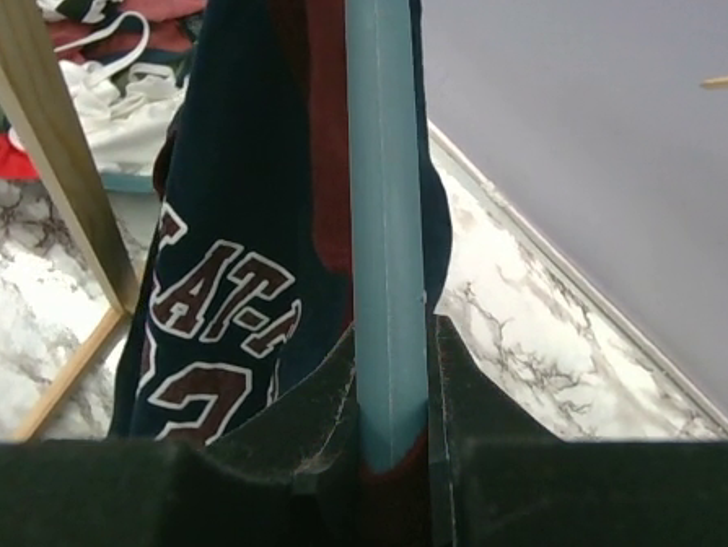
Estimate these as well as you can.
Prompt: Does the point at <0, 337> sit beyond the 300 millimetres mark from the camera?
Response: Yes

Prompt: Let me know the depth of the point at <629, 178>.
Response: Around 547 millimetres

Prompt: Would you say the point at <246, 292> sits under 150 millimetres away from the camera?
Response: No

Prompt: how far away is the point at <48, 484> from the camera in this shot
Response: Around 36 millimetres

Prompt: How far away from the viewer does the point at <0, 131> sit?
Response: Around 525 millimetres

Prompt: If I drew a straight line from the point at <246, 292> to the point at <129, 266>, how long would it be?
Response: Around 216 millimetres

